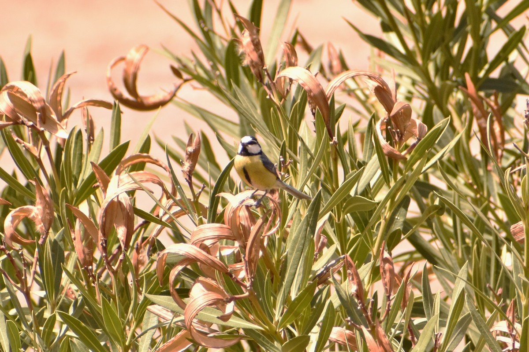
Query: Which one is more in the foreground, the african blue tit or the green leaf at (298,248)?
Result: green leaf
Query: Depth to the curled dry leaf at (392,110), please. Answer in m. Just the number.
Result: 0.888
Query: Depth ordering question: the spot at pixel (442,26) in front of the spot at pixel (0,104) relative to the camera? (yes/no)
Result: No.
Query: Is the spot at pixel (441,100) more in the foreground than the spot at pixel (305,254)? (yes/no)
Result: No.
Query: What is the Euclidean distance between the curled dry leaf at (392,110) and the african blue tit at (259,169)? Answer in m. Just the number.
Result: 0.198
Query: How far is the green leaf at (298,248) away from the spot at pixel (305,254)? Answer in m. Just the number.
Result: 0.014
